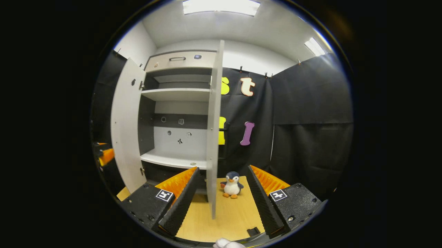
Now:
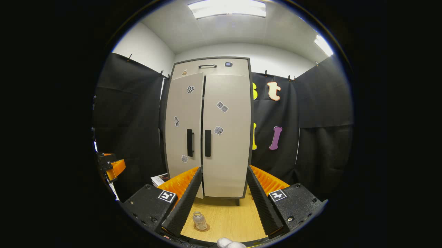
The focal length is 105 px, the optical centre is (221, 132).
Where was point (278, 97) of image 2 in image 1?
[251, 93]
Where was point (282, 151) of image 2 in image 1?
[255, 147]
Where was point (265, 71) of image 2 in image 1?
[240, 67]
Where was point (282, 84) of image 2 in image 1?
[257, 80]
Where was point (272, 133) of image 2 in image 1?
[243, 129]
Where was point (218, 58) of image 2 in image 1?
[189, 51]
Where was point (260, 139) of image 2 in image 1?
[230, 134]
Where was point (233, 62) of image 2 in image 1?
[203, 54]
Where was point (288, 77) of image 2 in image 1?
[265, 74]
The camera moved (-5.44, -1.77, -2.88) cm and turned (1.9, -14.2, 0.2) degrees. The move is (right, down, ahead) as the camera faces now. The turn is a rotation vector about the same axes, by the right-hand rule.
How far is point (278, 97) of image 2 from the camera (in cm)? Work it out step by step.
Match in image 1: (251, 93)
Lens distortion: too large to triangulate
Depth ≈ 97.7 cm
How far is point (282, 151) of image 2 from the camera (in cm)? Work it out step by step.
Match in image 1: (255, 147)
Lens distortion: too large to triangulate
Depth ≈ 105.5 cm
